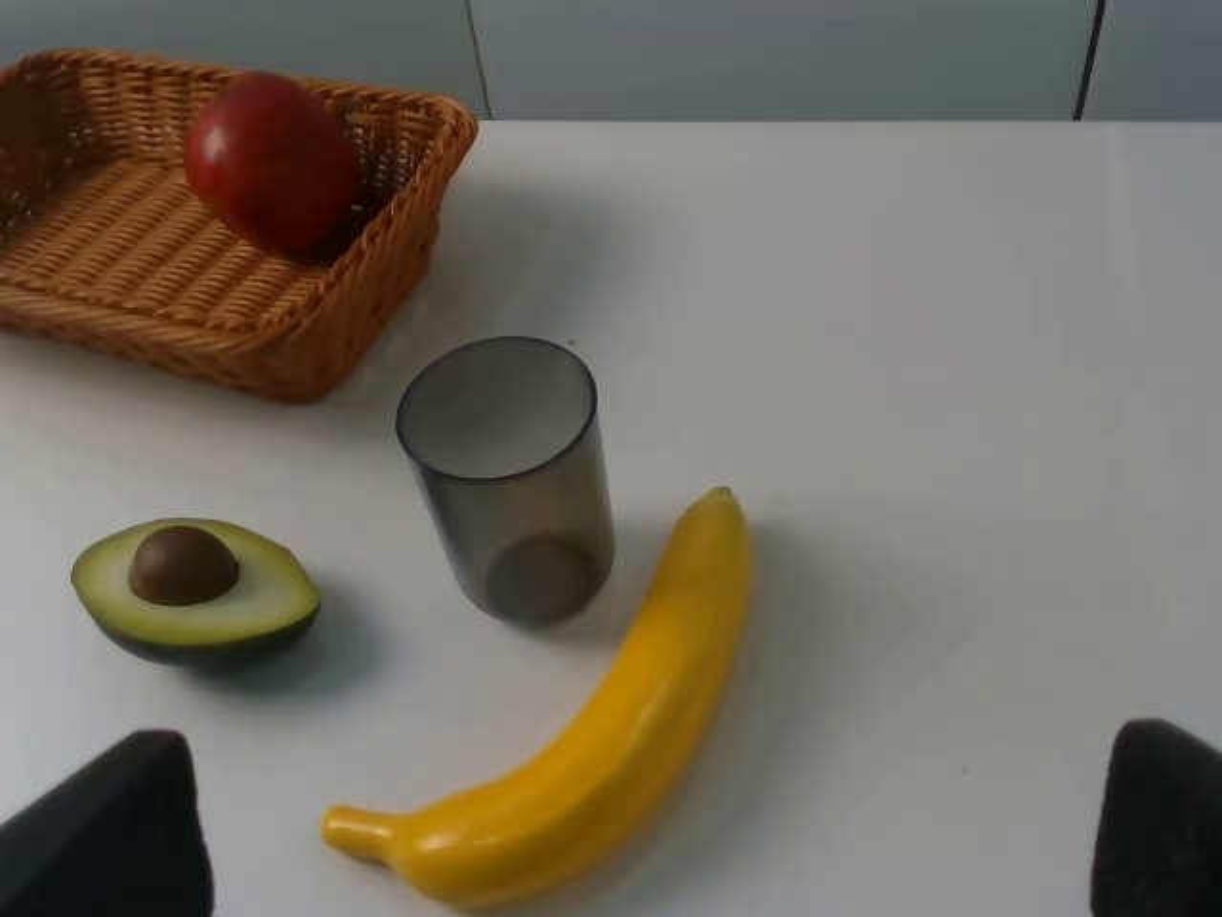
<question>Looking at the halved avocado, how wide is it?</question>
<answer>Around 50 mm across.</answer>
<question>Which is farther away in this picture, the halved avocado or the apple?</question>
<answer>Farther: the apple</answer>
